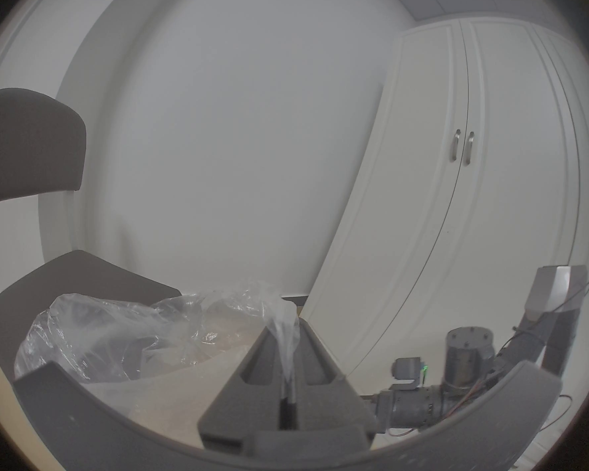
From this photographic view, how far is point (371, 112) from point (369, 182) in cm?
57.1

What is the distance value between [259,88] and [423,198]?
735 millimetres

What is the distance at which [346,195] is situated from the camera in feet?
3.230

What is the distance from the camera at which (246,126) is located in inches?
23.39

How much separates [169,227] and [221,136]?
0.423 metres

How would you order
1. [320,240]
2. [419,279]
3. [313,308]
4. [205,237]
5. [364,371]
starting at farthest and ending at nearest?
1. [320,240]
2. [313,308]
3. [205,237]
4. [364,371]
5. [419,279]

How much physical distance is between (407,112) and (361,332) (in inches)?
34.01

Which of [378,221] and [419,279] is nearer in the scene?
[419,279]

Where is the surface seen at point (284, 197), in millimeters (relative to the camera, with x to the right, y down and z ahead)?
(-48, -183, 804)

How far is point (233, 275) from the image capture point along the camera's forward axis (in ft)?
2.729

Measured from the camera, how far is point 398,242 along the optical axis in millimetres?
526

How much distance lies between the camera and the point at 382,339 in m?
0.499

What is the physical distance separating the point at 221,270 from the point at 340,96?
1.074m

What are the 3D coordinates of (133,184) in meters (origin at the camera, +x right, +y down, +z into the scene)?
(-0.602, -0.189, 0.468)

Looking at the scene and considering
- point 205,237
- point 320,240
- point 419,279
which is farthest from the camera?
point 320,240

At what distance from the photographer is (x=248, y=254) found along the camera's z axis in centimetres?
83.1

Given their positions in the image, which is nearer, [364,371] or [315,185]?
[364,371]

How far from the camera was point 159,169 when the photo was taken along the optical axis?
0.503 meters

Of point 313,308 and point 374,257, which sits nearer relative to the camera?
point 374,257

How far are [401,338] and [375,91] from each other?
1.262 m

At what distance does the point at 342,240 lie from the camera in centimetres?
73.0

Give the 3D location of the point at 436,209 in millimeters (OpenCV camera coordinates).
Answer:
(431, -75, 428)

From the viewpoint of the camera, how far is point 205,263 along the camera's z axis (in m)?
0.736
